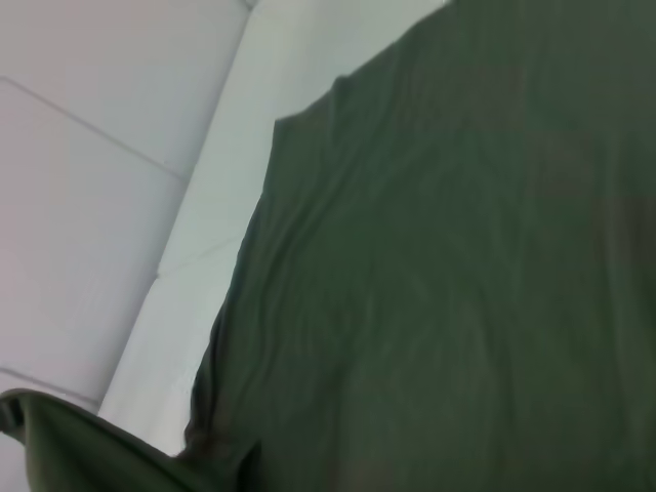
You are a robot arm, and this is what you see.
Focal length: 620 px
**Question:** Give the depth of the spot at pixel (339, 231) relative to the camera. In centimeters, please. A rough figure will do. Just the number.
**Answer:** 55

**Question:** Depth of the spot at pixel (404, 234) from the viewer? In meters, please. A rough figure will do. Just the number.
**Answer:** 0.47

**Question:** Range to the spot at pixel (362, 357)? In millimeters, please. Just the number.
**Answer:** 446

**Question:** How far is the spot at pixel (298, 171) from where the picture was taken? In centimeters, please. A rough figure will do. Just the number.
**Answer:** 68

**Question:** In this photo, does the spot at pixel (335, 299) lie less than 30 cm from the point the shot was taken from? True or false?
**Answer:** False.

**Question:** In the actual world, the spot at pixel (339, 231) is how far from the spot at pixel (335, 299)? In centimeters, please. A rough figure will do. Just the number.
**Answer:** 7

